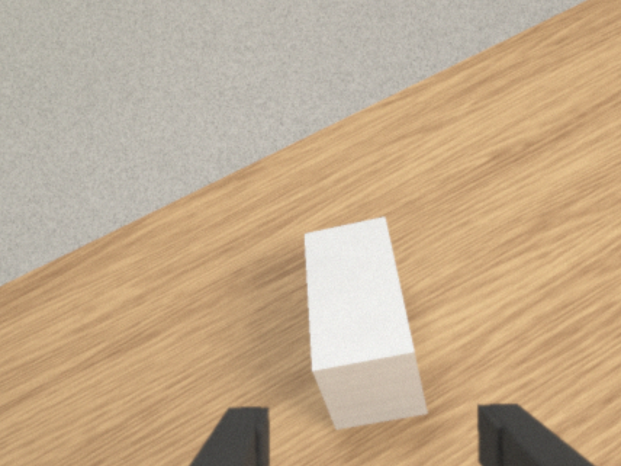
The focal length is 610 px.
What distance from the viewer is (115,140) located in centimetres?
212.8

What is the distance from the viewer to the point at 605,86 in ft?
1.408

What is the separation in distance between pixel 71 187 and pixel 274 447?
185.0 cm

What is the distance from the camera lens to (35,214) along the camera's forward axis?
1.898 m

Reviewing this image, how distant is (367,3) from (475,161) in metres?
2.256

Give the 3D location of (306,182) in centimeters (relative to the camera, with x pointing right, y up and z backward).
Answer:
(-0.3, 3.6, -43.1)

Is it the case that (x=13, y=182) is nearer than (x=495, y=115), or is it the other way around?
(x=495, y=115)

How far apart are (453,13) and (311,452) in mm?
2204

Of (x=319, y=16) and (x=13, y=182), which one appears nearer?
(x=13, y=182)

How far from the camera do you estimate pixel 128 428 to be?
0.315m

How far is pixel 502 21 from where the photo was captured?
2.091 meters

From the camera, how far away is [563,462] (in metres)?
0.101

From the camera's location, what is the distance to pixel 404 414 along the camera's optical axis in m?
0.281

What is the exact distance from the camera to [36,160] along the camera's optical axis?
2156mm

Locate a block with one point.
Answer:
(360, 327)

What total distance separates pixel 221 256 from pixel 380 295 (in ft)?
0.488

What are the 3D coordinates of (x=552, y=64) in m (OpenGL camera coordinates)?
(0.186, 0.129, -0.466)
